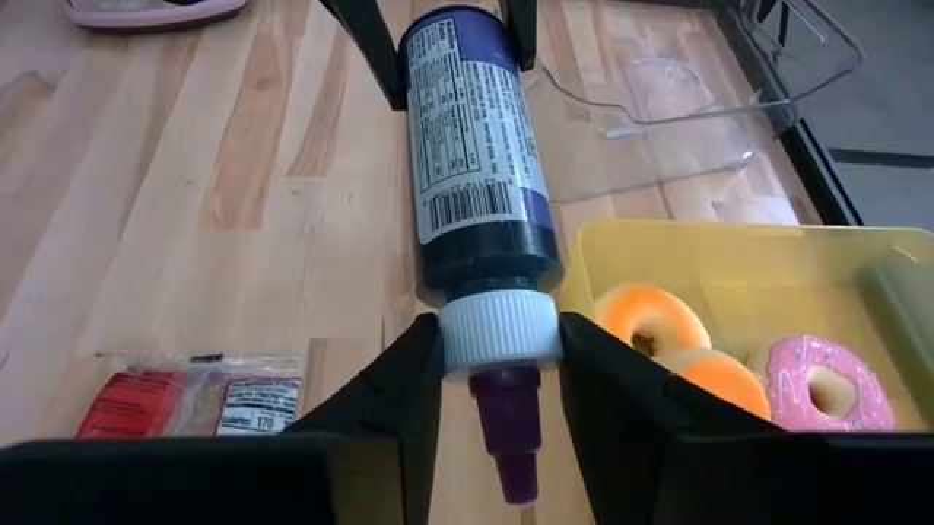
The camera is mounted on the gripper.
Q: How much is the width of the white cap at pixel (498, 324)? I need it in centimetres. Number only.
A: 1.4
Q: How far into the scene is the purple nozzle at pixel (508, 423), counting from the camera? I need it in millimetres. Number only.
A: 92
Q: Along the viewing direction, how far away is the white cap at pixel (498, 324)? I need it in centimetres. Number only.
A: 9.1
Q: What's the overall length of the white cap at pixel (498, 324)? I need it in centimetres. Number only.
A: 2.3
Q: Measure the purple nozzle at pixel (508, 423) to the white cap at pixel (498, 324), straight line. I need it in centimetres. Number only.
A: 1.9
